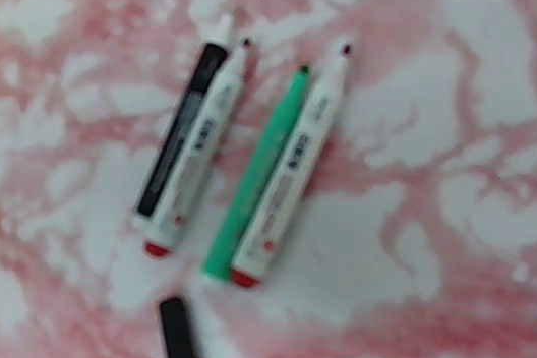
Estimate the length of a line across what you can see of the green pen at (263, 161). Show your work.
True size ≈ 11.6 cm
Endpoints: (213, 277), (305, 66)
Apparent size = √((305 − 213)² + (277 − 66)²) = 230 px
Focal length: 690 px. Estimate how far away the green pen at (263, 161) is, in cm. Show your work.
Depth = focal length × true size / apparent size = 690 × 11.6 / 230 = 34.8 cm
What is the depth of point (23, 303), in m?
0.435
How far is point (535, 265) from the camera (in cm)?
25.2
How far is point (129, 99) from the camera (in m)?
0.427
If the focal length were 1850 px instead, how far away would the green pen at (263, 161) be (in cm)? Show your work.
Depth = focal length × true size / apparent size = 1850 × 11.6 / 230 = 93.3 cm
